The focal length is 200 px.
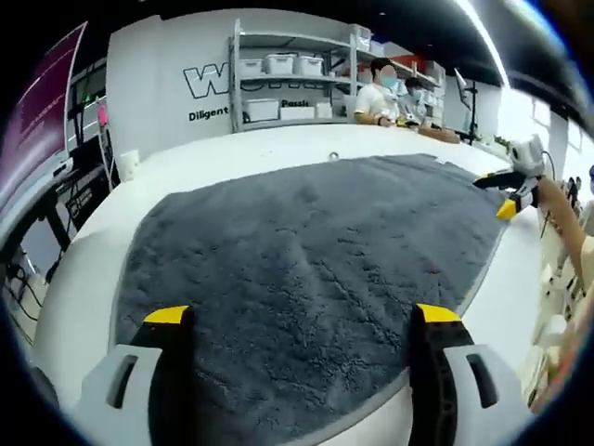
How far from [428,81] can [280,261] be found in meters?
4.777

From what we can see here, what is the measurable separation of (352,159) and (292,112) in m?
2.194

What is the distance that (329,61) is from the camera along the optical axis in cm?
232.7

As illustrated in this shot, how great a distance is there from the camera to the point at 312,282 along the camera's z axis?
0.131 meters

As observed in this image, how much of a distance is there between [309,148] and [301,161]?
5.10 inches

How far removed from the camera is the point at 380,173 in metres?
0.320

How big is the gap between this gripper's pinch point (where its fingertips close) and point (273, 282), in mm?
21

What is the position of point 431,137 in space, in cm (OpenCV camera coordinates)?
(90.2, -59.7, 105.5)

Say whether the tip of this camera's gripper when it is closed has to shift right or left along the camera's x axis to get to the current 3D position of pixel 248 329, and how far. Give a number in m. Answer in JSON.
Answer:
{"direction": "left", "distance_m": 0.029}

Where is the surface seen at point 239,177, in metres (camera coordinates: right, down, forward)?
(-0.109, -0.082, 0.333)

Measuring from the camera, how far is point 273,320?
10.7 cm

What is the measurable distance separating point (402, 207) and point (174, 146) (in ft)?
8.839

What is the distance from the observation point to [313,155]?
439mm

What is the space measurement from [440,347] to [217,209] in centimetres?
24.2

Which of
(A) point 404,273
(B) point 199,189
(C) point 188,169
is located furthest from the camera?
(C) point 188,169

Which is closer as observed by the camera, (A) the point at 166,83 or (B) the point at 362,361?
(B) the point at 362,361

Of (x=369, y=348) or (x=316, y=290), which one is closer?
(x=369, y=348)

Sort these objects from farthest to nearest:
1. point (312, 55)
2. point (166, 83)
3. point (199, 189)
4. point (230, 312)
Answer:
point (312, 55) > point (166, 83) > point (199, 189) > point (230, 312)

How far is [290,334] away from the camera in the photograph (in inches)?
3.93

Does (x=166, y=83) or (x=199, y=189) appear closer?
(x=199, y=189)

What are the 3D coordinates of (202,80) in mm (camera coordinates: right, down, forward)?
(-1254, -1812, 1780)

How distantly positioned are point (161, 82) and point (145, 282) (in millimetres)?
2757

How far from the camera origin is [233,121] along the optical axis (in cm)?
223.1

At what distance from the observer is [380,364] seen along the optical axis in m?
0.082

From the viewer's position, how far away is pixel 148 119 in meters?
1.623

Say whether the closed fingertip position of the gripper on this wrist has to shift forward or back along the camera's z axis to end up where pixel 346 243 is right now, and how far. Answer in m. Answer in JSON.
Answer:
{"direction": "forward", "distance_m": 0.040}

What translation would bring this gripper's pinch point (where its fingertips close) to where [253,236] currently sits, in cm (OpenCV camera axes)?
(-4.0, -3.8, 5.0)
